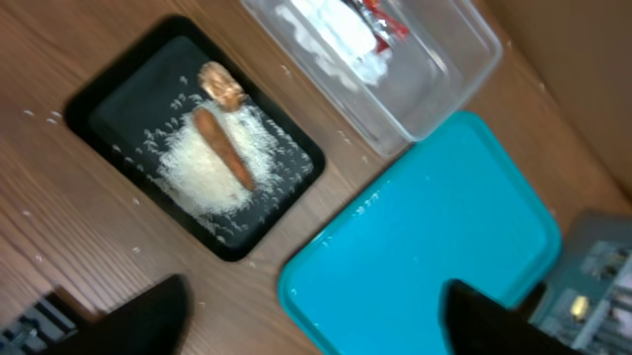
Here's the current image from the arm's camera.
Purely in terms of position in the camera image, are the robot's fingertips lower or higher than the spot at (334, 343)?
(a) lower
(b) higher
(b)

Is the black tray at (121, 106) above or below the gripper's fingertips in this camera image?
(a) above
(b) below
(a)

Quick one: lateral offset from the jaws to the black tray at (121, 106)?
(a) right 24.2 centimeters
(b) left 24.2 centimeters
(b)

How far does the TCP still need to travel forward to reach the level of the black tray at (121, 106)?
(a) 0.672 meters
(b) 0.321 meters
(b)

